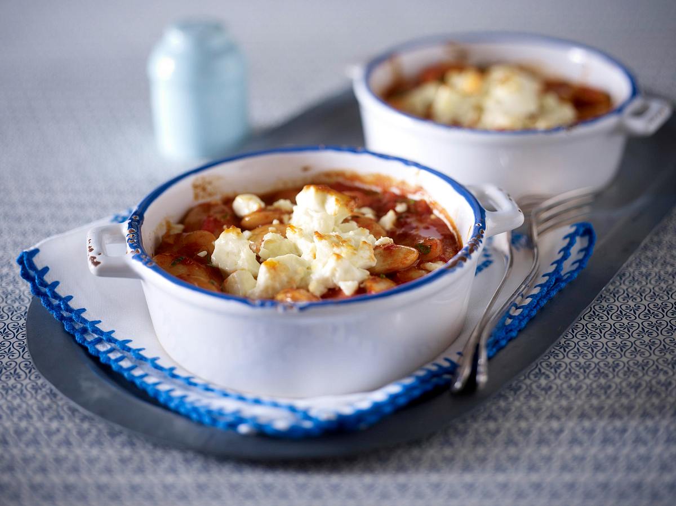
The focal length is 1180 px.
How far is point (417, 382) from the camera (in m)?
0.439
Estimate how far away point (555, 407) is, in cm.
44.6
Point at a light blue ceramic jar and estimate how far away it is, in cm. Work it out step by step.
Position in the image: (196, 91)
Opposite edges: (194, 20), (199, 157)
Apparent span = sqrt((199 - 194)^2 + (157 - 20)^2) = 137 px
Actual span: about 7.7 cm
Distance = focal length * actual span / apparent span = 1180 * 7.7 / 137 = 66.3 cm
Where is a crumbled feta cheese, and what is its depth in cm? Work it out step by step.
Position in the image: (489, 100)
Opposite edges: (394, 98), (574, 107)
Apparent span = sqrt((574 - 394)^2 + (107 - 98)^2) = 180 px
Actual span: about 9.7 cm
Distance = focal length * actual span / apparent span = 1180 * 9.7 / 180 = 63.6 cm
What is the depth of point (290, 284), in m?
0.452
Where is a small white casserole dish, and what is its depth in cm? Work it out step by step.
Position in the image: (311, 326)
Opposite edges: (94, 272), (473, 279)
Apparent span = sqrt((473 - 94)^2 + (279 - 272)^2) = 379 px
Actual span: about 14.3 cm
Distance = focal length * actual span / apparent span = 1180 * 14.3 / 379 = 44.5 cm
